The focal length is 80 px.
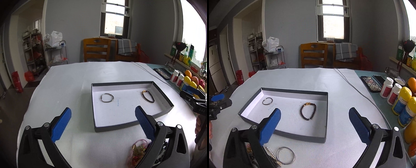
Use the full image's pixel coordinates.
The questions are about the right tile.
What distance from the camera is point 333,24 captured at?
3.529 feet

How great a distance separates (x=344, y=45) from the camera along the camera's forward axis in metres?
0.99

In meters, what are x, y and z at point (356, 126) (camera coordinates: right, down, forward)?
(0.050, 0.048, 0.078)

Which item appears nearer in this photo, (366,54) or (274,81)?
(274,81)

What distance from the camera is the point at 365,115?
9.19 inches

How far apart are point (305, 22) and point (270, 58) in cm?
83.6

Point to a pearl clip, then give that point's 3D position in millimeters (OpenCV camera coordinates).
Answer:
[270,151], at (-107, 170, 143)

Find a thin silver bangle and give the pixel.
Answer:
(267, 101)

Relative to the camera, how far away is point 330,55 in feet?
3.74

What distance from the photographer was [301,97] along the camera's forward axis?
0.32 metres

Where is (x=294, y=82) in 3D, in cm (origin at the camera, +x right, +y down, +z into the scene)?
(-9.9, -0.8, 44.5)

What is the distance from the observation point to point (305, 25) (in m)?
1.05

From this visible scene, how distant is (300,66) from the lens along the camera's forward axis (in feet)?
4.63

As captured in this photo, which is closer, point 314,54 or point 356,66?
point 356,66

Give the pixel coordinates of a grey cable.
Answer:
(357, 90)

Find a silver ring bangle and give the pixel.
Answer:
(285, 155)

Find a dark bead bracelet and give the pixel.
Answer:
(308, 111)

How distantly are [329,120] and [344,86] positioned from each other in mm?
217

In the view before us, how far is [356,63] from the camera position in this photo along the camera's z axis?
1.04 metres

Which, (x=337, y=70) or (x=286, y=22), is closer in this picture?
(x=337, y=70)

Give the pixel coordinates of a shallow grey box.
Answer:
[325,119]

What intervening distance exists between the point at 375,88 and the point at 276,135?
473 millimetres

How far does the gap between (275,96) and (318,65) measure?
101.1 centimetres
